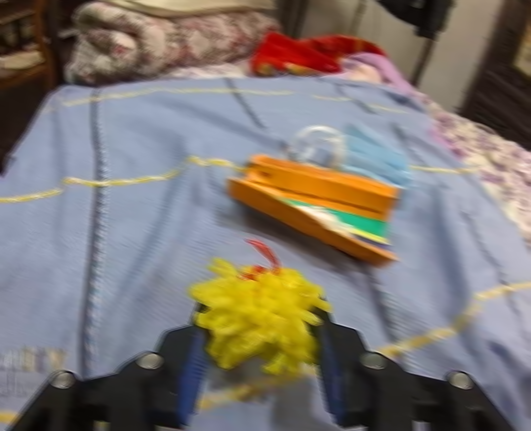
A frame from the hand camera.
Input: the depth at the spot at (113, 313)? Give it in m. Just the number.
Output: 0.131
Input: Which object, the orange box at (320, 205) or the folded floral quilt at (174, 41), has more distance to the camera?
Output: folded floral quilt
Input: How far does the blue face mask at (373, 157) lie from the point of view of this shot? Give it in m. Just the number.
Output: 0.219
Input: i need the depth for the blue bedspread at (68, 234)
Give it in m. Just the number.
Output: 0.157
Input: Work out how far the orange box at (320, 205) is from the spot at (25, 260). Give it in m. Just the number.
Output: 0.196
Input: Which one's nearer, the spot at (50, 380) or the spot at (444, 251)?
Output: spot at (50, 380)
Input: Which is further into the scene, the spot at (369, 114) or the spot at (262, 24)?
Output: spot at (262, 24)
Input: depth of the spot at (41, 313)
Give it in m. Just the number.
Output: 0.120
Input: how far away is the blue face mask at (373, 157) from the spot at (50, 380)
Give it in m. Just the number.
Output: 0.235
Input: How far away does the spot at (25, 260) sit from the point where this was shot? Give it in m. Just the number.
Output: 0.138
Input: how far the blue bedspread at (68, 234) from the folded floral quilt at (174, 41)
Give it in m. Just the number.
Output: 0.797
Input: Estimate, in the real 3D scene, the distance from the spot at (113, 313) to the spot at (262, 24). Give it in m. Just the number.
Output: 1.254
